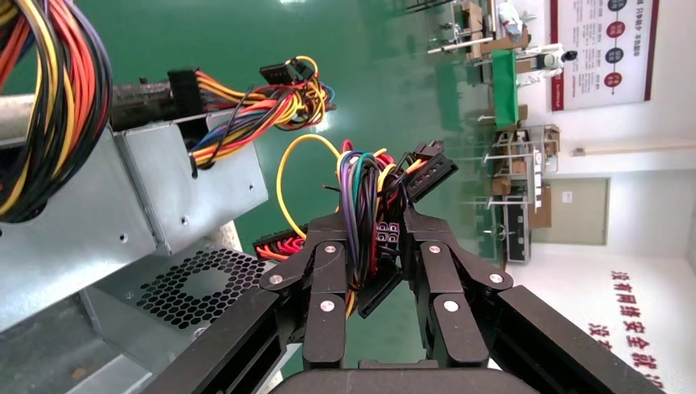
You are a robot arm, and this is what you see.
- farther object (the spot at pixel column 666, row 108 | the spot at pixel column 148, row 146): spot at pixel column 666, row 108
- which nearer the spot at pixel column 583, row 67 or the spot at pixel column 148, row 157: spot at pixel column 148, row 157
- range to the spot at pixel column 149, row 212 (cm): 17
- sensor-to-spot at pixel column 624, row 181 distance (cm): 658
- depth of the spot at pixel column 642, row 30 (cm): 557
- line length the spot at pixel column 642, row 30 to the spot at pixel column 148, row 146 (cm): 762
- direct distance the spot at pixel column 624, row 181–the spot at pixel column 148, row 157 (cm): 825
